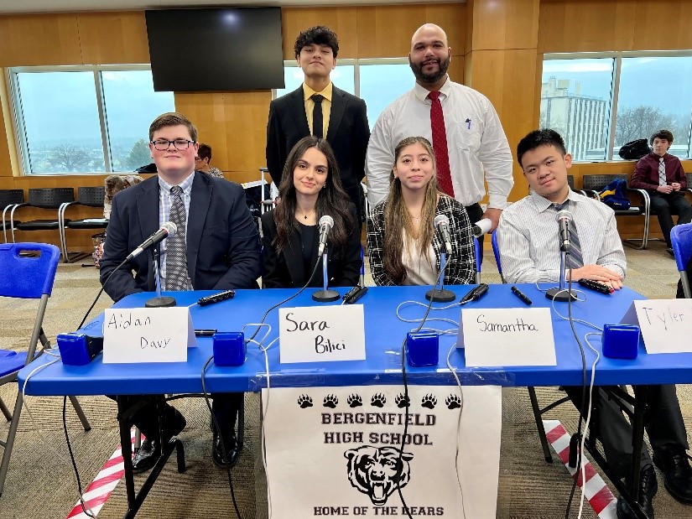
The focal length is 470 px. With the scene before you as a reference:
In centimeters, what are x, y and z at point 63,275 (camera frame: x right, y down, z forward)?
(-313, 18, 525)

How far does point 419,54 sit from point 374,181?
0.70 m

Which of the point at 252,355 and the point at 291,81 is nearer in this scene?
the point at 252,355

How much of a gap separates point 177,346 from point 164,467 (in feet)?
3.39

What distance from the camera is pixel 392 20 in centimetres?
599

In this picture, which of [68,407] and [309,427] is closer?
[309,427]

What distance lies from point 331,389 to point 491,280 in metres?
3.69

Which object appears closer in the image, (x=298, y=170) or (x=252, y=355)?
(x=252, y=355)

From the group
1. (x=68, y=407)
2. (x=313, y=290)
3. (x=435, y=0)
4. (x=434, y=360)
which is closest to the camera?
(x=434, y=360)

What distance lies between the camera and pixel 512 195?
5.89 m

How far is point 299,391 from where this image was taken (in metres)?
1.10

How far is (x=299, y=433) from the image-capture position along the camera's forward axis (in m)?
1.13

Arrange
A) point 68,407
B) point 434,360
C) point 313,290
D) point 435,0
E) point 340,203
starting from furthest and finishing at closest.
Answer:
point 435,0, point 68,407, point 340,203, point 313,290, point 434,360

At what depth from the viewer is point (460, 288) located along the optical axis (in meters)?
1.70

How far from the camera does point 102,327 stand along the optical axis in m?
1.36

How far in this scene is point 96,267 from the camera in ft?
18.4

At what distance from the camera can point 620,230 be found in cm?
627

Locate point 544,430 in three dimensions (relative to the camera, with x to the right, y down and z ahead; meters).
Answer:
(0.84, 0.72, 2.00)

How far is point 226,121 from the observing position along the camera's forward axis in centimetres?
615

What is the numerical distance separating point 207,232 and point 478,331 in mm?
1247

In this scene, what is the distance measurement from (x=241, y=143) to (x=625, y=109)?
16.9 feet

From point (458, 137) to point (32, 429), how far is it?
2.59 metres

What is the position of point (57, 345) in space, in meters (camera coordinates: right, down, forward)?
(-0.75, 0.22, 1.23)
